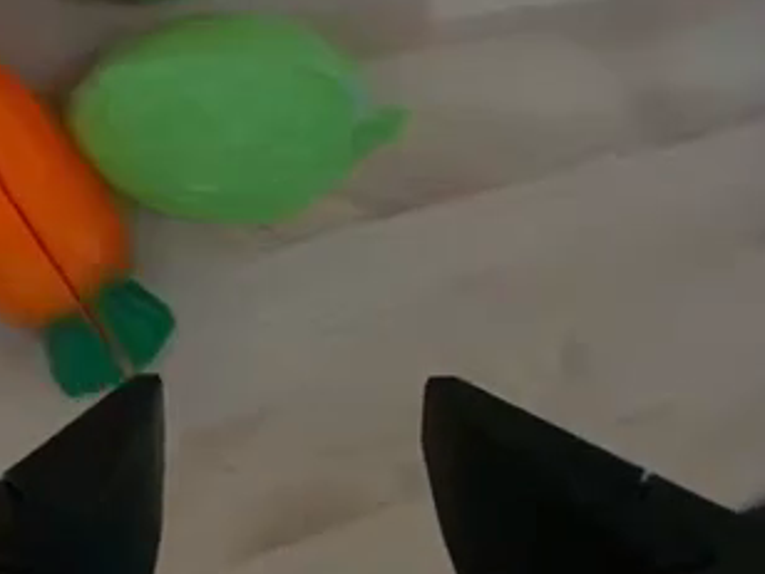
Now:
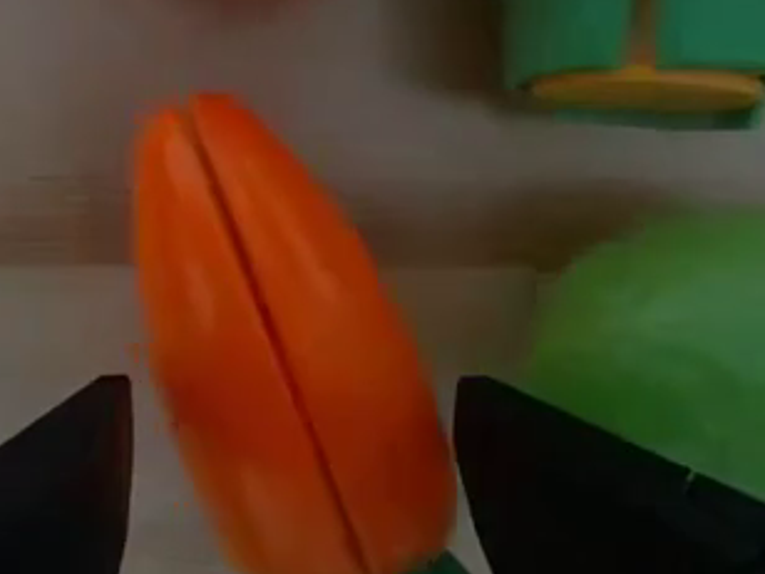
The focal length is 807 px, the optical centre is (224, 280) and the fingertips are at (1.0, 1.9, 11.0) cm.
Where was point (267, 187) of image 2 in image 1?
out of view
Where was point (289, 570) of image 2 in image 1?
[32, 305]
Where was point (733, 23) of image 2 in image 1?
out of view
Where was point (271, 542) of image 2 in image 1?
[18, 292]
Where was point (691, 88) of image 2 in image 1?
out of view
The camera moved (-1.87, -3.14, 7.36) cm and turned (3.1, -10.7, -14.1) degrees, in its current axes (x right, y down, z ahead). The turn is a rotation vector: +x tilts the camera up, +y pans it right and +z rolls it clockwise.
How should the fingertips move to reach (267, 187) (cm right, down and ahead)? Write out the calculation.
In image 1: out of view, so can't triangulate
Estimated depth ≈ 10.1 cm
Right of the camera = (x - centre x) × depth / focal length = (267 - 224) × 10.1 / 807 = 0.5 cm
Down from the camera = (y - centre y) × depth / focal length = (187 - 280) × 10.1 / 807 = -1.2 cm
From the fingertips = (right, down, depth) - fingertips = (0.5, -1.2, 10.1) - (1.0, 1.9, 11.0) = (-0.5, -3.1, -0.9) cm
Between the fingers? no
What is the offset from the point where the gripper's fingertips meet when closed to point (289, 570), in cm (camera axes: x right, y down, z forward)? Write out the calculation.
In image 1: (32, 305)
Lens distortion: small
Corrected for the turn = (32, 305) rotated by (-3.1, 10.7, 14.1) degrees = (179, 319)
Parallax in y = 319 - 570 = -251 px
Pixels from centre = 319 - 280 = 39 px
Depth = (focal length × move down - pixels from centre × move ahead) / parallax = (807 × (-3.14) - 39 × 7.36) / (-251) = (-2533.98 - 287.04) / (-251) = -2821.02 / (-251) = 11.2 cm
Right of the camera = (x - centre x) × depth / focal length = (289 - 224) × 11.2 / 807 = 0.9 cm
Down from the camera = (y - centre y) × depth / focal length = (570 - 280) × 11.2 / 807 = 4.0 cm
From the fingertips = (right, down, depth) - fingertips = (0.9, 4.0, 11.2) - (1.0, 1.9, 11.0) = (-0.1, 2.1, 0.2) cm
Between the fingers? no
